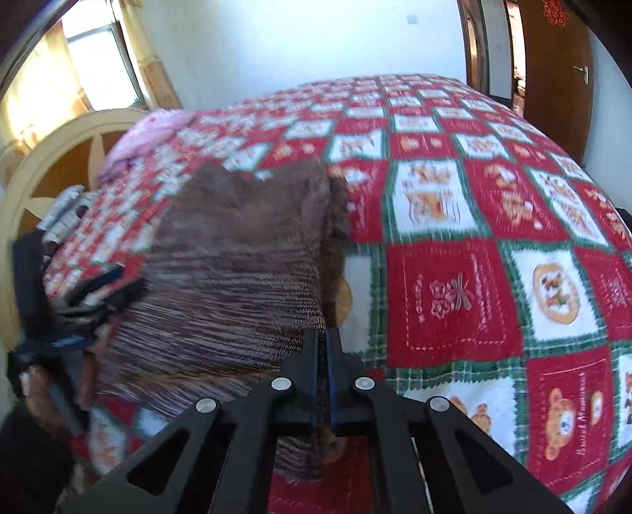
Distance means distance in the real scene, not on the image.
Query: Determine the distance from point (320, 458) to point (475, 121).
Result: ~543 mm
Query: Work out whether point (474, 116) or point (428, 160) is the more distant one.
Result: Point (474, 116), I'd say.
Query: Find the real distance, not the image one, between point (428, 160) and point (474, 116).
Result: They're about 274 mm apart.
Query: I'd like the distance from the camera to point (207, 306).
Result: Somewhere near 130 mm.
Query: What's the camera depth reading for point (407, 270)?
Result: 167 mm, roughly.
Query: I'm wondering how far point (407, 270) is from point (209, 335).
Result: The distance is about 138 mm.
